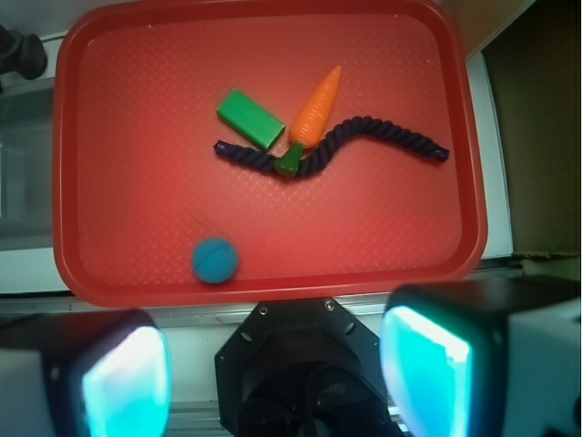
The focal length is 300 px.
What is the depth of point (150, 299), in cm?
26.9
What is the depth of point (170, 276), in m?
0.283
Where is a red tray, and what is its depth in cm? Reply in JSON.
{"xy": [274, 288], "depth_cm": 27.4}
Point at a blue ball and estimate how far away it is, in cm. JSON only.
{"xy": [215, 260], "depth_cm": 25.6}
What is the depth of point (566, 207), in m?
0.237
